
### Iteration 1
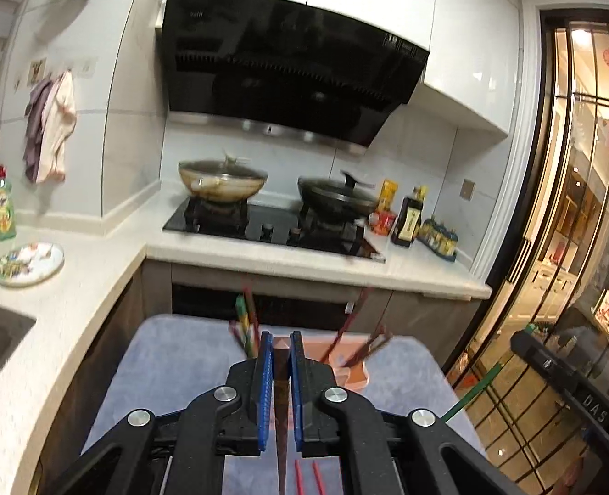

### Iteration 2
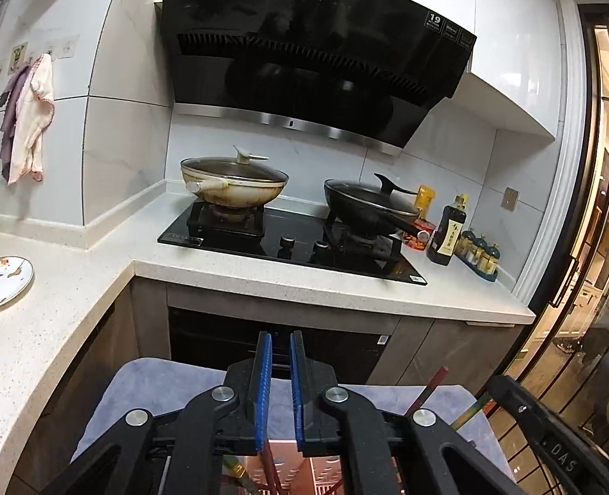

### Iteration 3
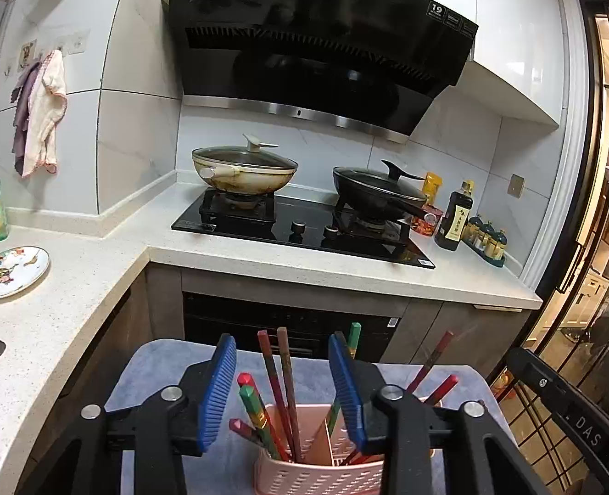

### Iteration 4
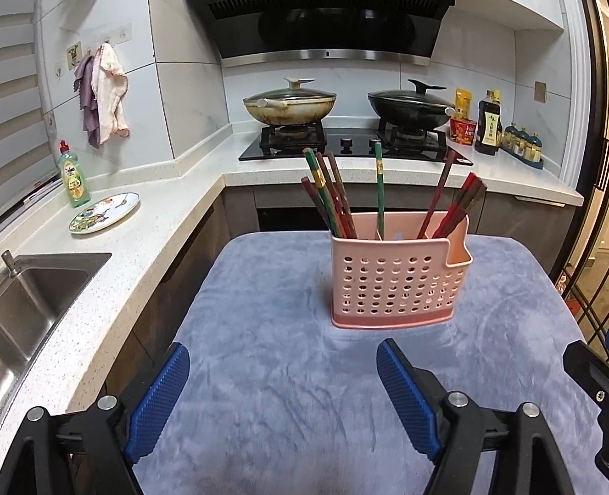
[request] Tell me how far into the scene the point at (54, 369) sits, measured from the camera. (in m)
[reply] About 0.224 m
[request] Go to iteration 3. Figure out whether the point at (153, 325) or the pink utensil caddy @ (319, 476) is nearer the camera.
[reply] The pink utensil caddy @ (319, 476)
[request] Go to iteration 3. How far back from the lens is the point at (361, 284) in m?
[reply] About 0.662 m
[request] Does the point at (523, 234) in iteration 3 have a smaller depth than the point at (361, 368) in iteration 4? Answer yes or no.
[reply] No
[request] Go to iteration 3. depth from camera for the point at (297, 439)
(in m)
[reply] About 0.226 m
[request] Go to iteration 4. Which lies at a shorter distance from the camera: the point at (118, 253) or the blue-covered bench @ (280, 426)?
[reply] The blue-covered bench @ (280, 426)
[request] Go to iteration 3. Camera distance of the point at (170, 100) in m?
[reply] About 0.832 m
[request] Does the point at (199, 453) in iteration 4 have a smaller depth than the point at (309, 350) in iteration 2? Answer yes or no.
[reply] Yes
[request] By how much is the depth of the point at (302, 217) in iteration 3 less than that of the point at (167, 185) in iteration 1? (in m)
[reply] 0.271 m
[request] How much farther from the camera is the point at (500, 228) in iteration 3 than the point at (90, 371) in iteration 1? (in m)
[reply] 0.693 m
